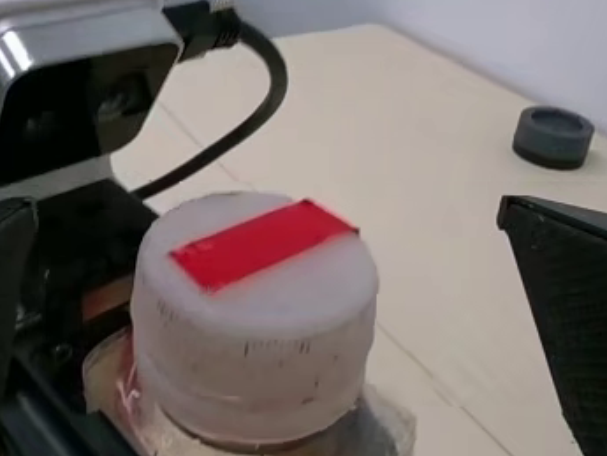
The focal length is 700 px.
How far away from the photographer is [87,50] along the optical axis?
0.411ft

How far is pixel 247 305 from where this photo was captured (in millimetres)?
104

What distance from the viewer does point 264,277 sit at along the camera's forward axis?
10.9 cm

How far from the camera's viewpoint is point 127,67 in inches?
5.43

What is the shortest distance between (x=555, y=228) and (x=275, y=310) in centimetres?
4.0

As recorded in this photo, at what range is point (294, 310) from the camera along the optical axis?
0.344ft

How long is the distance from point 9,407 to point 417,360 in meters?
0.344

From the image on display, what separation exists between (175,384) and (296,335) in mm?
23

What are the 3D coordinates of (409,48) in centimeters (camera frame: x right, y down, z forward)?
(13.4, -22.9, 88.9)

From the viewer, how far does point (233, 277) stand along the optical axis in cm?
10.8

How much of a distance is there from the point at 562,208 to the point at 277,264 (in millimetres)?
42

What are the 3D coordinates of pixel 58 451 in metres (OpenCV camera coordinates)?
(-0.044, 0.040, 0.124)

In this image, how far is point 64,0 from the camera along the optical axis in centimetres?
12.7

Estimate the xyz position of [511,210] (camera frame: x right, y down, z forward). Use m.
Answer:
(0.030, -0.003, 0.107)

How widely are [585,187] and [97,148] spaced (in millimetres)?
582

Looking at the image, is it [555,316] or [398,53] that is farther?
[398,53]

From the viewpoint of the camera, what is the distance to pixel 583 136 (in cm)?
64.8

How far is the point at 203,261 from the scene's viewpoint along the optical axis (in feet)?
0.361

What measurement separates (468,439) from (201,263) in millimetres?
333
